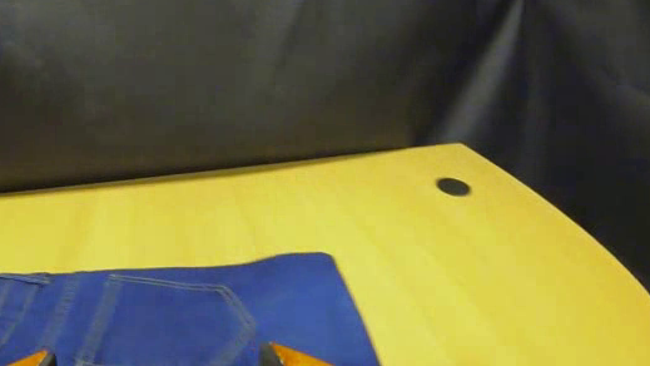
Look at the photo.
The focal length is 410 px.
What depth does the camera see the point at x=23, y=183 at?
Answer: Roughly 18.5 inches from the viewpoint.
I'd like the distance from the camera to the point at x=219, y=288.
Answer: That's 13.1 inches.
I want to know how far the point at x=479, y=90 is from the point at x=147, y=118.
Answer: I'd say 25.1 inches.
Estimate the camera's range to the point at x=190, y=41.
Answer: It's roughly 18.5 inches from the lens.
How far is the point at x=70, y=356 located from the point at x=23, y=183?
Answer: roughly 15.5 inches
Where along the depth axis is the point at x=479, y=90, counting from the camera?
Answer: Estimated at 30.2 inches.
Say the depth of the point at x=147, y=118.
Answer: About 19.6 inches from the camera.
